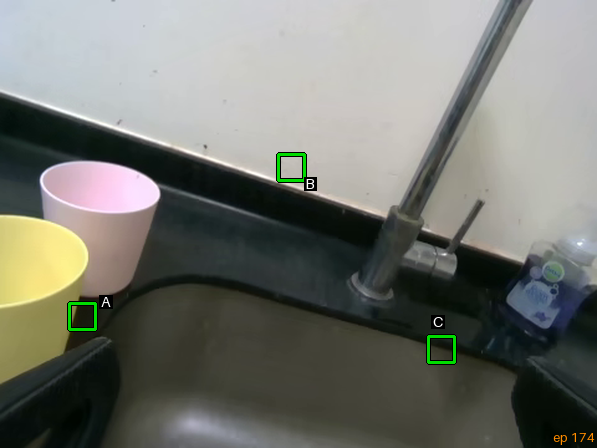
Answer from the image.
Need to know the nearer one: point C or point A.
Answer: point A
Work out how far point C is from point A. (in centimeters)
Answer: 31.7
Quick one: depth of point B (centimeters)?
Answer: 47.7
